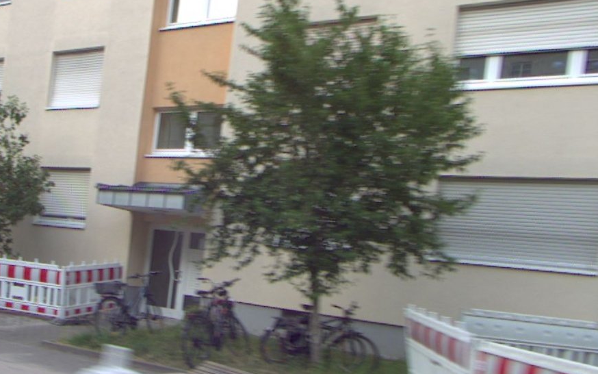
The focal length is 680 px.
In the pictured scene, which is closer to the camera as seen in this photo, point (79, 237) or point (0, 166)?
point (0, 166)

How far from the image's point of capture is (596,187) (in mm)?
11325

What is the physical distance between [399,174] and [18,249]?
11281 millimetres

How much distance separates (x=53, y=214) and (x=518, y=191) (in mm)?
10328

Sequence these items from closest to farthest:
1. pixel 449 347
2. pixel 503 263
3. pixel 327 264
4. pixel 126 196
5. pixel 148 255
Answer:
pixel 449 347
pixel 327 264
pixel 503 263
pixel 126 196
pixel 148 255

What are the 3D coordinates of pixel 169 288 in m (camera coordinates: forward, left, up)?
(14.77, 2.87, -2.14)

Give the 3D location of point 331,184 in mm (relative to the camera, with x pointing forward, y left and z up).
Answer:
(8700, -371, 15)

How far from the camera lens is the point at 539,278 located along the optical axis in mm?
11295

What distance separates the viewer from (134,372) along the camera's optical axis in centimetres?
852

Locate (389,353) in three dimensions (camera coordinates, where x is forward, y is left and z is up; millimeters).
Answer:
(11997, -1564, -2776)

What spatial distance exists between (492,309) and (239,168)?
4.77m

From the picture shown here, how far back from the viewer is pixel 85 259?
1510cm

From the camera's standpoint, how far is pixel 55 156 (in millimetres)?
15932

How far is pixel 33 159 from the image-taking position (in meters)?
16.3

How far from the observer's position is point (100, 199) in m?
13.8

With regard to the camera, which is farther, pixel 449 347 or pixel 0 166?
pixel 0 166

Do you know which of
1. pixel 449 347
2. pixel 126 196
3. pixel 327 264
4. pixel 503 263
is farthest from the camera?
pixel 126 196

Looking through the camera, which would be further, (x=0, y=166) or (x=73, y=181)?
(x=73, y=181)

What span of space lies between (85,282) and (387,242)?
22.4 ft

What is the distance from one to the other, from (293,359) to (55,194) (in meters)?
9.10

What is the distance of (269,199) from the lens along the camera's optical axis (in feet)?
31.1

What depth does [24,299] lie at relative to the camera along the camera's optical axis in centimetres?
1363

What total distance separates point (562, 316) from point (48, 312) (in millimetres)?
8884
